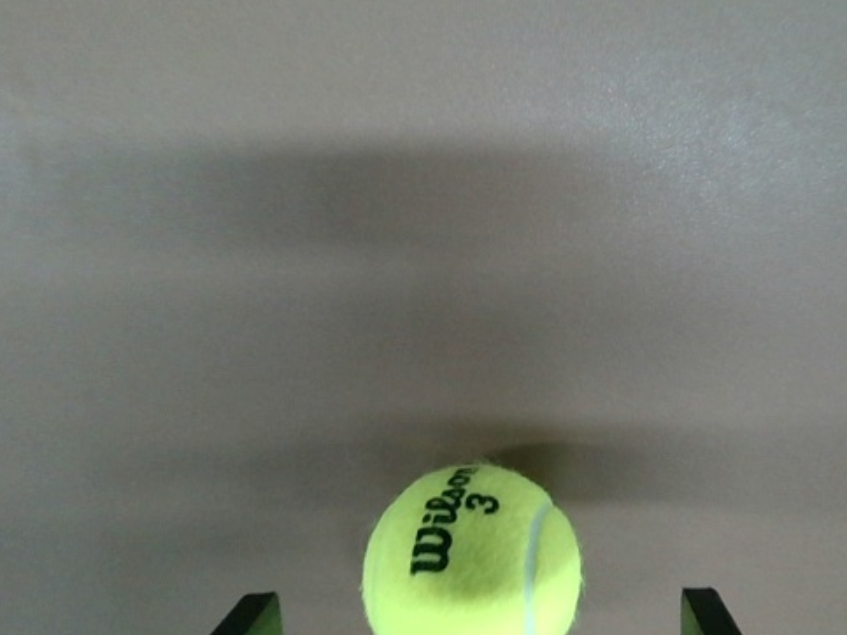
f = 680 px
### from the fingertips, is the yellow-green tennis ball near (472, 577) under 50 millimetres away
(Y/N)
Y

